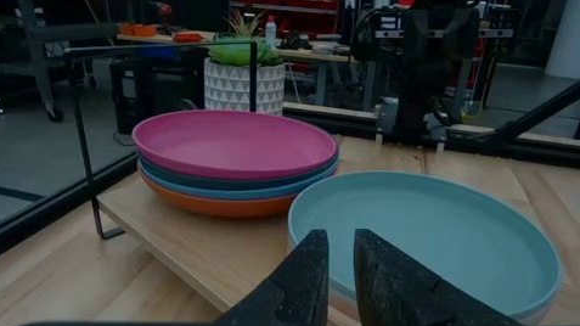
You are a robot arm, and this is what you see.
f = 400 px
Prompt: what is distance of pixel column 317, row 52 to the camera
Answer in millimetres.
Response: Depth: 2385 millimetres.

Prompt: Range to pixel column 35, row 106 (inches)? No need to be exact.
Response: Around 131 inches.

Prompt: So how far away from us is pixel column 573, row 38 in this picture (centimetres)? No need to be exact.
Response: Approximately 348 centimetres.

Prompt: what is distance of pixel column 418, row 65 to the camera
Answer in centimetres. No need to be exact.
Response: Its depth is about 52 centimetres.

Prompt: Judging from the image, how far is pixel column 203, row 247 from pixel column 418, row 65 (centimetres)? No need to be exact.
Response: Around 37 centimetres, point to point.

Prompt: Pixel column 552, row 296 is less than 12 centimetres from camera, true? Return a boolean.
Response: False

